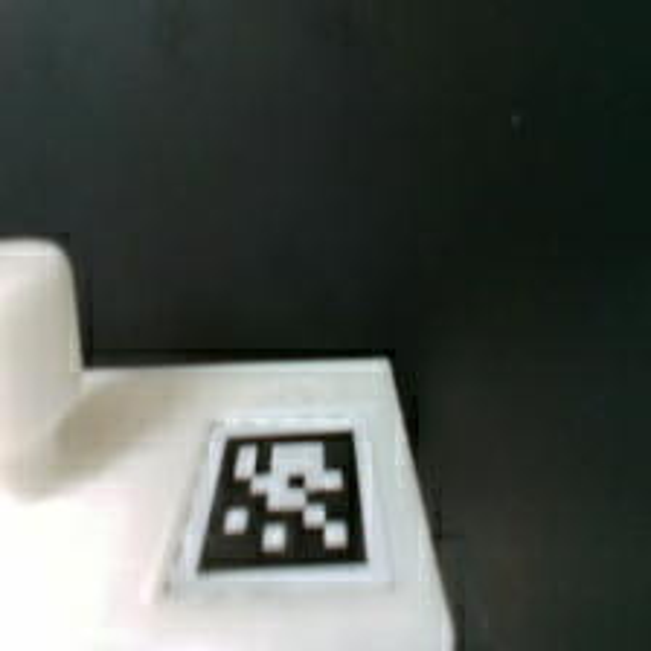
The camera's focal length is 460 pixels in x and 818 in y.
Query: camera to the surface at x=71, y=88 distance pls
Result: The depth is 8.9 cm.
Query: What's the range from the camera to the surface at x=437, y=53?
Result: Looks like 8.9 cm.
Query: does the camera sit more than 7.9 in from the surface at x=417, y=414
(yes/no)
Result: no
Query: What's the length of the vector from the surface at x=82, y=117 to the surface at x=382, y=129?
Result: It's about 5.8 cm.
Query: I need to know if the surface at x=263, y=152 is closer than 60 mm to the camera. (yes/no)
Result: no
